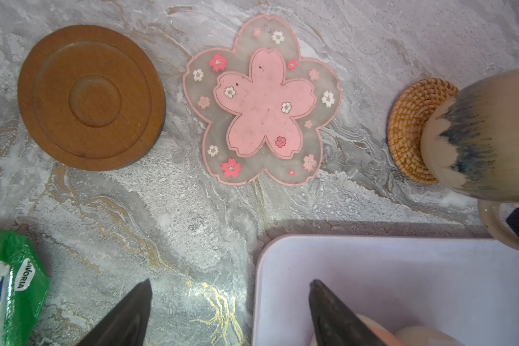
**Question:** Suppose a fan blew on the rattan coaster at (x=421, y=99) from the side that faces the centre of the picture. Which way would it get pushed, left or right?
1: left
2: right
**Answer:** 2: right

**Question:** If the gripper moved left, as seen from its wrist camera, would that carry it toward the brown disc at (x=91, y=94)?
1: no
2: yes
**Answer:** 2: yes

